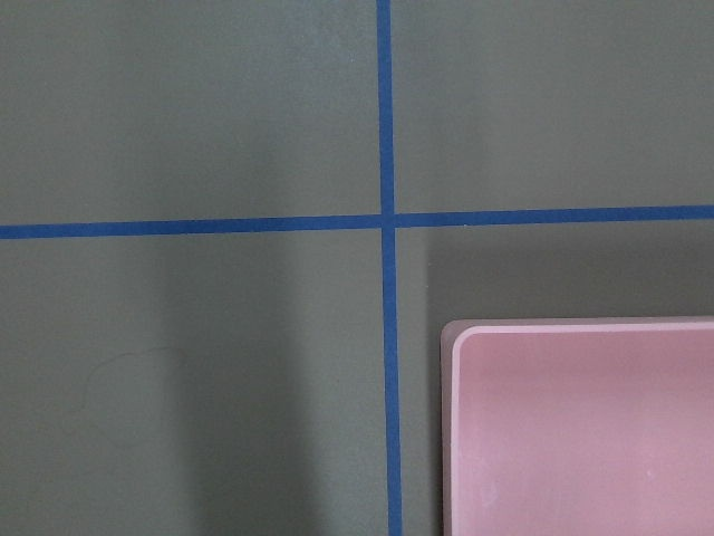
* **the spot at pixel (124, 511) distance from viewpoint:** 38.5 centimeters.
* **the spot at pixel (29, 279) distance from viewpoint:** 38.3 centimeters.
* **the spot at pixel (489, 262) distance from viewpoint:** 38.0 centimeters.
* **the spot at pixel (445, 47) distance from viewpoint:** 37.8 centimeters.
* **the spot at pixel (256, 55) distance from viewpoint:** 37.9 centimeters.
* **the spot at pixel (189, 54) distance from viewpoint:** 37.9 centimeters.
